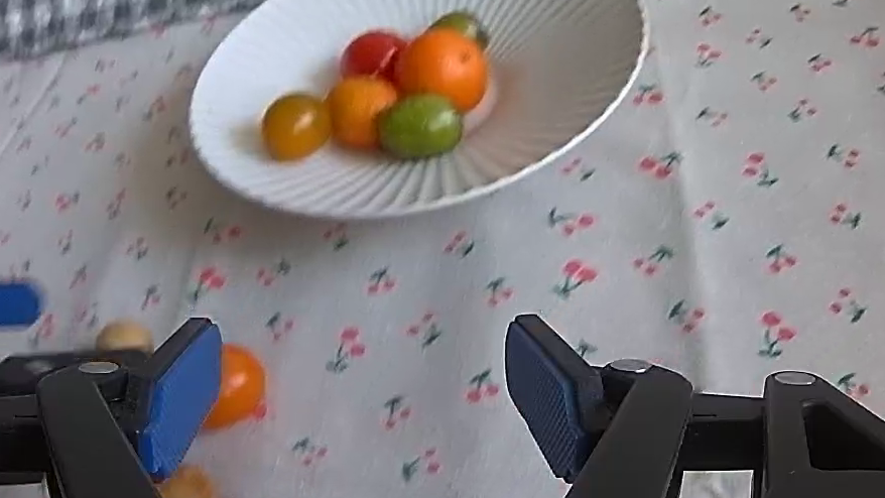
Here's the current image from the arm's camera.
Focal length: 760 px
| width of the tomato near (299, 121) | 1.2 inches |
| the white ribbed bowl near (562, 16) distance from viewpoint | 14.0 inches |
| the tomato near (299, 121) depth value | 12.6 inches |
